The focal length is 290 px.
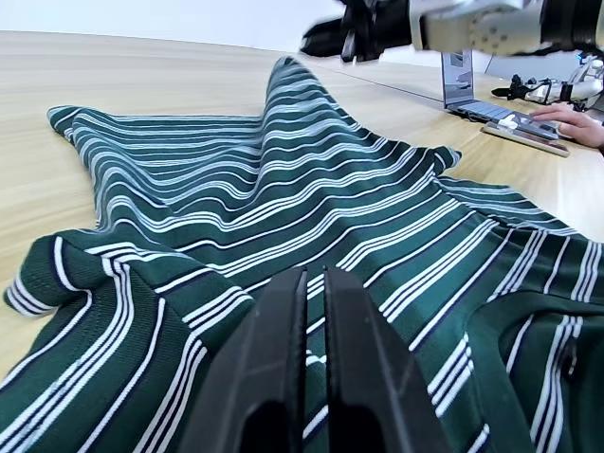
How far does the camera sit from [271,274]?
15.8 centimetres

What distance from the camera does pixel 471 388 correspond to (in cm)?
12.8

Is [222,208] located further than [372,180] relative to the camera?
No

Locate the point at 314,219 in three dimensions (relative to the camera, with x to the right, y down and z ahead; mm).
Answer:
(9, -5, 205)

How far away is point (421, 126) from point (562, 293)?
0.38 m

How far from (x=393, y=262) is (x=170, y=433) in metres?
0.15

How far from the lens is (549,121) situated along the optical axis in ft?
2.02

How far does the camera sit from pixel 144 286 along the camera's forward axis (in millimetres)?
126

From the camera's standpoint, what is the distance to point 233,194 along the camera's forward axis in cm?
21.6

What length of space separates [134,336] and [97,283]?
0.101ft

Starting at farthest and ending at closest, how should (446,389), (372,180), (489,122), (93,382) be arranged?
(489,122) → (372,180) → (446,389) → (93,382)

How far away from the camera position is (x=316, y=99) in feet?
1.11

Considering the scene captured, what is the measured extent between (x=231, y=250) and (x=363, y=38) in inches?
11.84

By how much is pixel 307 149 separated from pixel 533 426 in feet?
0.79

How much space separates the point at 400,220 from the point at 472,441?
0.15 metres

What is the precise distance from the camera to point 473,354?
143 millimetres

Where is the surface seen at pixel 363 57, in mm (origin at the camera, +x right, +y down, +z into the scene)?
(73, -200, 354)

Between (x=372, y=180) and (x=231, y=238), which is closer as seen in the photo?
(x=231, y=238)

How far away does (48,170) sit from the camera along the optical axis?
8.38 inches

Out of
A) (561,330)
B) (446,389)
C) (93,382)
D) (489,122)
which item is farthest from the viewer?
(489,122)

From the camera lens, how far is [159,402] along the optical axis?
10.2 centimetres

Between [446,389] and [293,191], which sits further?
[293,191]

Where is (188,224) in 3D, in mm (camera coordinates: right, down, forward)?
(-69, -1, 177)
